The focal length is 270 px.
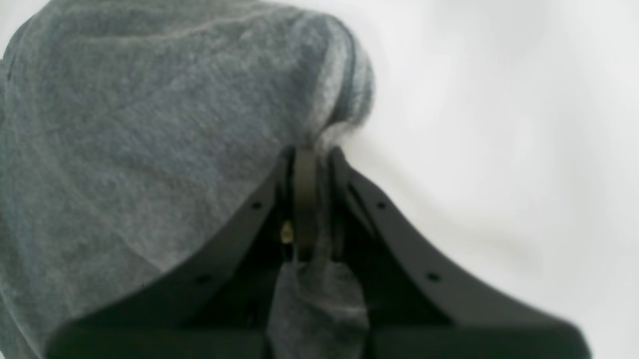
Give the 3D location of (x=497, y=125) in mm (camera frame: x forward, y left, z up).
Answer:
(107, -69, 21)

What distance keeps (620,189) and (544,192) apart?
0.076 ft

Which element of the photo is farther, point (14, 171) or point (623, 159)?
point (14, 171)

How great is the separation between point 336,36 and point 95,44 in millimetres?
123

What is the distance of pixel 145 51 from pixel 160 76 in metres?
0.016

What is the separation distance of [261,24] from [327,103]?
4.8 cm

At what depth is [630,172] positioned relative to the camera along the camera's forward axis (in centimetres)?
9.3

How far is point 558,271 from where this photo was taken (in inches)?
3.80

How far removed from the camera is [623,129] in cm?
9.5

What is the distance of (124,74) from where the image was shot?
0.133 metres

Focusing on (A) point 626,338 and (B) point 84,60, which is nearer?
(A) point 626,338

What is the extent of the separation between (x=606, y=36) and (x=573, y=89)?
2.4cm

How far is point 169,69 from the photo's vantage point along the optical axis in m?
0.129

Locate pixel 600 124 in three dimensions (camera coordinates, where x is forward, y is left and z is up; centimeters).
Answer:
(9.7, -10.1, 2.0)

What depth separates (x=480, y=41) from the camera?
4.40 inches

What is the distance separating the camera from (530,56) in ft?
0.349

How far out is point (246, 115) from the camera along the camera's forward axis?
0.405ft

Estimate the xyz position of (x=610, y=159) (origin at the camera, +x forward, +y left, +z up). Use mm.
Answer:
(95, -103, 7)

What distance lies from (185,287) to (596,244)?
130 mm

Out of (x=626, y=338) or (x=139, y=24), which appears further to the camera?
(x=139, y=24)

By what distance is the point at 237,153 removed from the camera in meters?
0.126
